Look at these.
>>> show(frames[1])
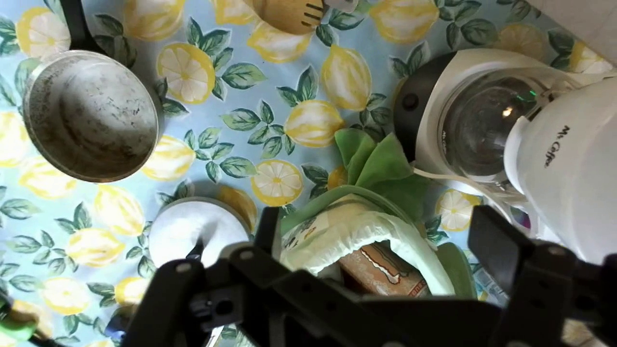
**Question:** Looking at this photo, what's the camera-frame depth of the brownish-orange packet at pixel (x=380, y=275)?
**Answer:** 41.9 centimetres

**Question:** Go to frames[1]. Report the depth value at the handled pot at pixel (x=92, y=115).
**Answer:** 48.9 centimetres

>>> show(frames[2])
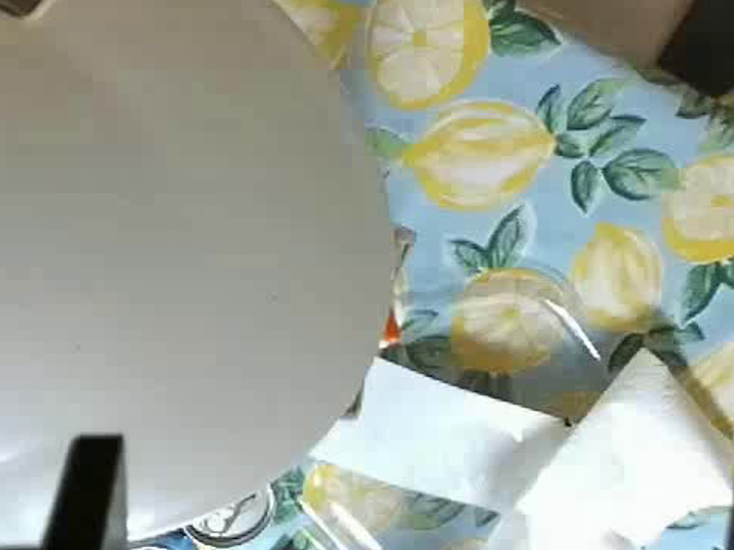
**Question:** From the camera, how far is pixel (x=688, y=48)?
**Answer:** 143.9 centimetres

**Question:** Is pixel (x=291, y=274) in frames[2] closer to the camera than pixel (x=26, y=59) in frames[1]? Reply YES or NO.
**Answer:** YES

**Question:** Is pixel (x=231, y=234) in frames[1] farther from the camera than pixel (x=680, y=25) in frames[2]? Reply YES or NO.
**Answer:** NO

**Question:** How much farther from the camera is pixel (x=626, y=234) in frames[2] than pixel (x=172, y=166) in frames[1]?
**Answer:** 24.0 centimetres

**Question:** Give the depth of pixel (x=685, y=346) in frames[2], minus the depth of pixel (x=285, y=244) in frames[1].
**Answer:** 33.1 centimetres

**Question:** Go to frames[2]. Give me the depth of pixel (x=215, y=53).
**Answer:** 33.4 centimetres

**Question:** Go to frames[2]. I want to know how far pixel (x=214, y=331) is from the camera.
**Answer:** 36.7 centimetres

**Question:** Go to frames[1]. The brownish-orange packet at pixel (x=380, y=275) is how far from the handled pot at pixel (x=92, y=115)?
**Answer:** 43.9 centimetres

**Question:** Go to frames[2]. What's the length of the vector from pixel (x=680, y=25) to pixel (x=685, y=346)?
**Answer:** 72.8 centimetres

